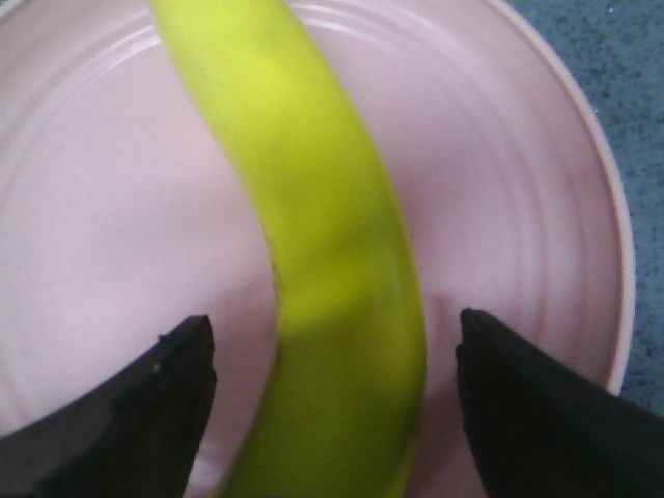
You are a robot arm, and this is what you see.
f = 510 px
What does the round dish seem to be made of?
Smooth plastic or ceramic

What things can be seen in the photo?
A banana, a plate, a speckled surface and two gripper fingers

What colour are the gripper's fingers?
Black

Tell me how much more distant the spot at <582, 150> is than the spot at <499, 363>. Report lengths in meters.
0.055 metres.

